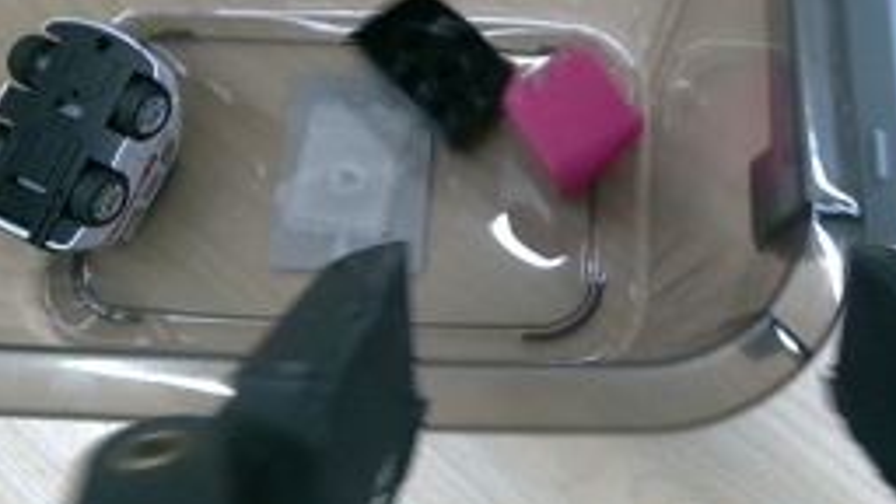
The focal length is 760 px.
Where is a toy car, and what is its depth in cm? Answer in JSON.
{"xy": [68, 159], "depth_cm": 21.4}
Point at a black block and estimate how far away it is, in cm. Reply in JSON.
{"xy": [435, 64], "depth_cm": 24.1}
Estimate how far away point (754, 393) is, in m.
0.115
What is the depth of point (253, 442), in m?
0.067
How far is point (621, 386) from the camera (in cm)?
11.4
